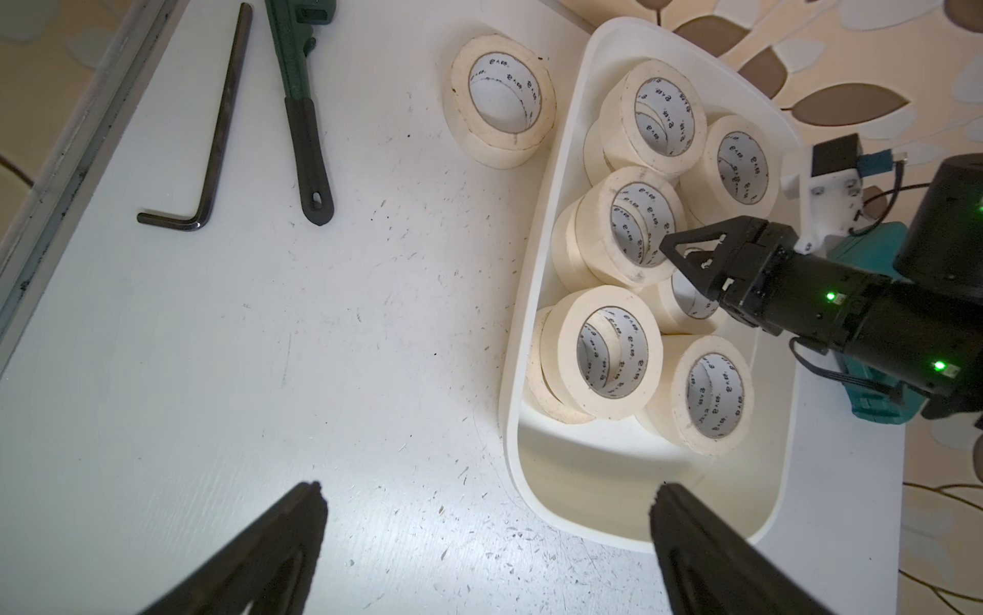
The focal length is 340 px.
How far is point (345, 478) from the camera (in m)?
0.307
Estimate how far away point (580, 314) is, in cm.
30.9
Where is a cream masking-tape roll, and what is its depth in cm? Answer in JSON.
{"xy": [499, 99], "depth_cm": 38.7}
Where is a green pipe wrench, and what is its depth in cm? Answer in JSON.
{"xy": [284, 28], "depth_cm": 30.8}
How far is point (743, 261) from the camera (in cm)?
27.5
